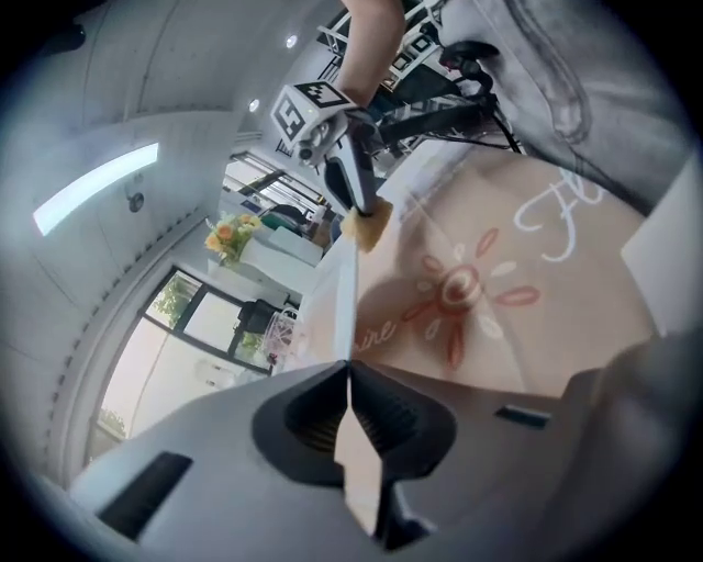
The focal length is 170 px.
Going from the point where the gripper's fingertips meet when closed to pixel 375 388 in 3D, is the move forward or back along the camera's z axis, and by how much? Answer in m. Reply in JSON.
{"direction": "back", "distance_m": 0.032}

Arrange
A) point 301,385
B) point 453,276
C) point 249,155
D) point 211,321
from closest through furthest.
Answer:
point 301,385 < point 453,276 < point 211,321 < point 249,155

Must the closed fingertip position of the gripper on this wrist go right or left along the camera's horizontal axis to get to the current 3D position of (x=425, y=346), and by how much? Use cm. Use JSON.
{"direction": "right", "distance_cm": 5.3}

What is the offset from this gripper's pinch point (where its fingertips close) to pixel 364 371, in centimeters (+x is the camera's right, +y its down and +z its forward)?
(-0.1, 0.0, -1.7)

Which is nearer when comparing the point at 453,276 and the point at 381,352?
the point at 453,276

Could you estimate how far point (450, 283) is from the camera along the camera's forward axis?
130 millimetres

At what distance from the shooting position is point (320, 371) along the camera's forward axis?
0.094 m

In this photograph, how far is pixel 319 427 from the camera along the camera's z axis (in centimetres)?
7.2

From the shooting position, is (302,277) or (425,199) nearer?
(425,199)

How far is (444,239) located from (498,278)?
7.6 cm

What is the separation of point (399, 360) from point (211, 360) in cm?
278.7

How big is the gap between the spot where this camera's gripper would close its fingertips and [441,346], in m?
0.061

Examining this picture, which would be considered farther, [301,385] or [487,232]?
[487,232]

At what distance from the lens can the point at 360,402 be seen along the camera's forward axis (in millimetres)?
88

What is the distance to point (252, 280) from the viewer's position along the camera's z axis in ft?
6.836

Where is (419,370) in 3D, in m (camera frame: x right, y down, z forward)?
(0.054, 0.071, 0.120)

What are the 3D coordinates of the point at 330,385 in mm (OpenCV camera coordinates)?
(-13, 59, 86)

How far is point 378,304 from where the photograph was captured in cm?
21.4

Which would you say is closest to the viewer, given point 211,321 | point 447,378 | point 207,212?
point 447,378

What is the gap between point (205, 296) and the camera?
7.048 ft

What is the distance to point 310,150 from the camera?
0.584 feet

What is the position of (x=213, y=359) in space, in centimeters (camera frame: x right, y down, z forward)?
(-195.5, 107.0, 179.2)

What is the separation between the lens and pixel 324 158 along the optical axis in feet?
0.629

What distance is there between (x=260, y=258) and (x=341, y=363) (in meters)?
0.432

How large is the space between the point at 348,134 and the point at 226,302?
300.7 cm

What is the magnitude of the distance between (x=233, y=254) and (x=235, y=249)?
1.3 centimetres

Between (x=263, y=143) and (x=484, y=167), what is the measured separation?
15.756ft
